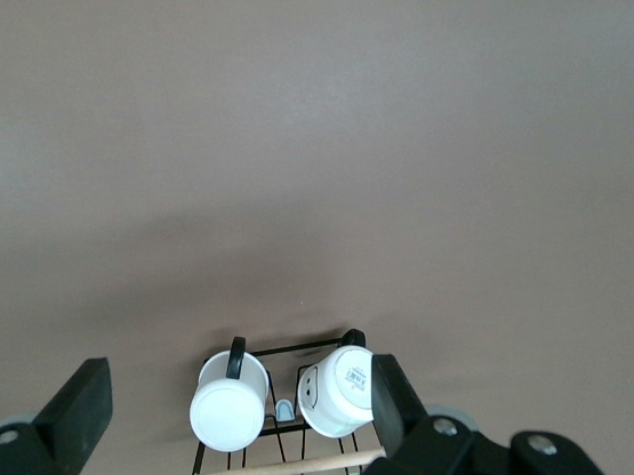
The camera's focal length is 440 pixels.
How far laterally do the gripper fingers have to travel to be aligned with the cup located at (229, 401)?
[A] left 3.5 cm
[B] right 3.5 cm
A
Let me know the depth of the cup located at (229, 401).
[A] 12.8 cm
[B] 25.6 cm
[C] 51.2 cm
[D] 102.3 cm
C
